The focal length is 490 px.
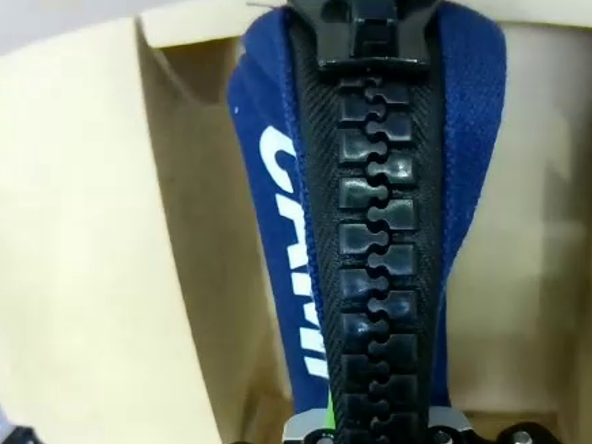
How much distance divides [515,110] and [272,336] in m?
0.18

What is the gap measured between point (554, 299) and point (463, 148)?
198mm

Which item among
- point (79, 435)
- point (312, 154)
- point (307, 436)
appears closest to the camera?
point (312, 154)

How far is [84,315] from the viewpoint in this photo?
0.732 feet

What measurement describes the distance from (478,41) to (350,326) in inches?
2.31

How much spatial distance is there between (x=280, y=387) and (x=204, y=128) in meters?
0.17

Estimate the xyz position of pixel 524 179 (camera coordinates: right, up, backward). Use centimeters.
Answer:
(11.2, 2.2, -22.7)

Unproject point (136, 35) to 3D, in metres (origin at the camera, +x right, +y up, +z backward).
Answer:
(-0.059, 0.068, -0.167)

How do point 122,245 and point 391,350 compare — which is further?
point 122,245

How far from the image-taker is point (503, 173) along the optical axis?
22.9cm

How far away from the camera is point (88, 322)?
22.4 cm

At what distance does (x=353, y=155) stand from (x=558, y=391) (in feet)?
0.87

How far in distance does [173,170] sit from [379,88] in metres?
0.14

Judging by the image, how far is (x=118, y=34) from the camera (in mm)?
167

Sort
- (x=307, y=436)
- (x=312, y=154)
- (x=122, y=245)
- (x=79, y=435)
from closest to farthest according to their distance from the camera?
(x=312, y=154) → (x=307, y=436) → (x=122, y=245) → (x=79, y=435)

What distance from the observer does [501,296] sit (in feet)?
0.82

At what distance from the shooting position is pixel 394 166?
0.07m

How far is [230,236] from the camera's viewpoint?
244 mm

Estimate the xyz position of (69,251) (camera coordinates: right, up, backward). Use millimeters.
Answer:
(-103, -12, -210)

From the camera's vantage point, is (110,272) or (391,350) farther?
(110,272)

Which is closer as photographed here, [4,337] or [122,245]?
[122,245]

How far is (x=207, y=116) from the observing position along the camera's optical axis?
0.717 ft

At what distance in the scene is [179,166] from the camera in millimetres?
200
